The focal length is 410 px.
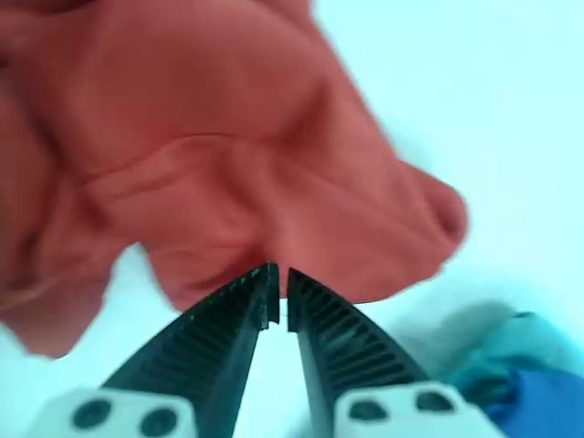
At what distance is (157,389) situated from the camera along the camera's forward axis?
81 mm

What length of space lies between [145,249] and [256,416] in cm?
9.7

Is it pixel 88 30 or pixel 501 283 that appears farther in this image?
pixel 501 283

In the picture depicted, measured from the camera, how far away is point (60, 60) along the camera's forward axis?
0.138m

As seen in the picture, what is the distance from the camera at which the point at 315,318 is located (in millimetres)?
108

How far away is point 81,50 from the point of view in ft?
0.452

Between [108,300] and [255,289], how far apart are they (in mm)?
88

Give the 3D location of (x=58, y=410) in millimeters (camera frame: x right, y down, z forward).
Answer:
(-41, 33, 71)

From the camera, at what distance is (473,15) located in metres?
0.169

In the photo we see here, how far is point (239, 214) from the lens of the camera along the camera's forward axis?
0.159 meters

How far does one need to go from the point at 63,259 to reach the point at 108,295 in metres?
0.026

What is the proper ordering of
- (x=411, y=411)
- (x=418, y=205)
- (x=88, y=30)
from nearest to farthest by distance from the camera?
(x=411, y=411) < (x=88, y=30) < (x=418, y=205)

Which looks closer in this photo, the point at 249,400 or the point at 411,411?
the point at 411,411

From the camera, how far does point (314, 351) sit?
0.095 m

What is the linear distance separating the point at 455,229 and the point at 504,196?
3.4 cm

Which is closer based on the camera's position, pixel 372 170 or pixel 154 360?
pixel 154 360

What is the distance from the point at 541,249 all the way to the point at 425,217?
0.231ft

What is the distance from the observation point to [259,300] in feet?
0.396

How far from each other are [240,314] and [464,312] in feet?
0.422

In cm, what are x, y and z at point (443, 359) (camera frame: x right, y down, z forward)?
(6.9, 6.8, 19.9)

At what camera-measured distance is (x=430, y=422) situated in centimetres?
7.1

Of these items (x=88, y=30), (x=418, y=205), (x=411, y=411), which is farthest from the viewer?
(x=418, y=205)

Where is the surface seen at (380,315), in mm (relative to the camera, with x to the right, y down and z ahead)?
(37, 44, 191)
